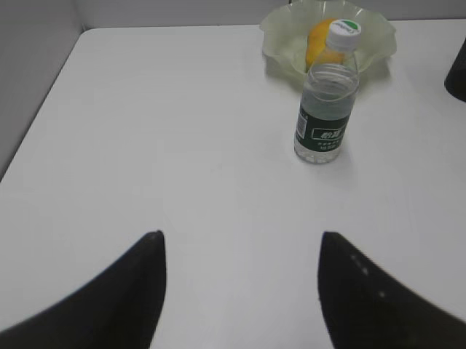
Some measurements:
Question: Determine whether the bottle at <332, 80> is within 700 millimeters of the end-effector fingertips.
Answer: Yes

